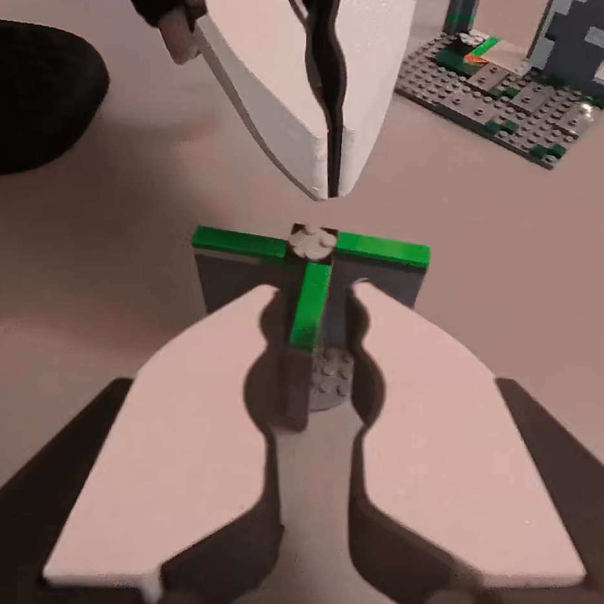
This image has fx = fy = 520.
> Which object lies further away from the lens, pixel (562,357) or pixel (463,597)?
pixel (562,357)
> How far from pixel (161,68) is pixel (456,587)?
14.4 inches
> Given pixel (456,587) and pixel (93,49), return the one farther from the camera.
pixel (93,49)
> what depth is pixel (238,376) at
3.7 inches
> What's the depth to pixel (161,68)?
14.0 inches
> Determine whether pixel (288,573) is located at a distance greater than 9 inches from the camera.
no
> Q: distance between pixel (463,597) and pixel (93,49)?
14.6 inches
